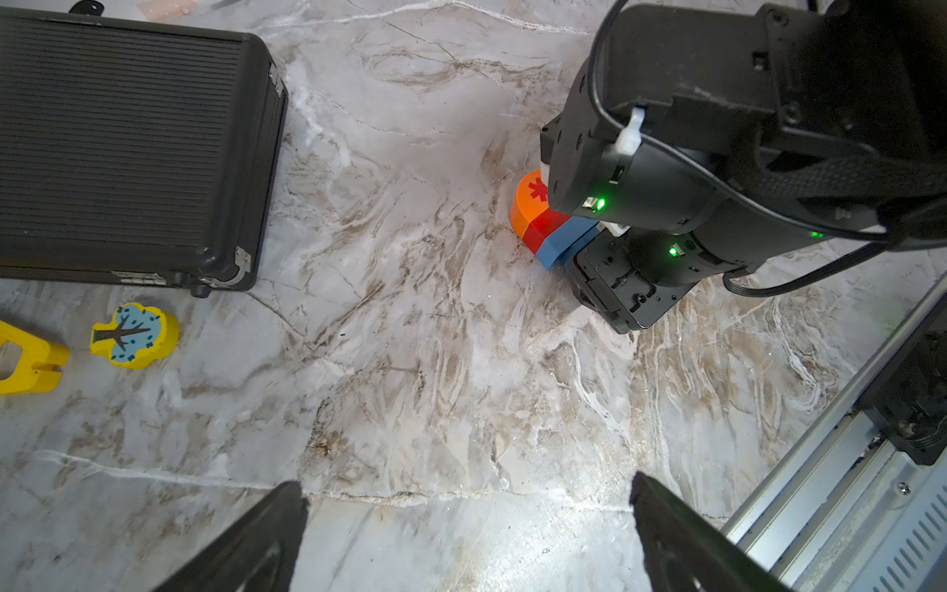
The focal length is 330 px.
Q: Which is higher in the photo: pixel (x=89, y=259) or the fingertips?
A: pixel (x=89, y=259)
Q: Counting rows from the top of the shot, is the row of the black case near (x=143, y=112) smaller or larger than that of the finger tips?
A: smaller
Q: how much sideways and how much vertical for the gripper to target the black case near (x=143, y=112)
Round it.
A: left 10 inches, up 4 inches
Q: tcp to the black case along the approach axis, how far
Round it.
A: 9 inches
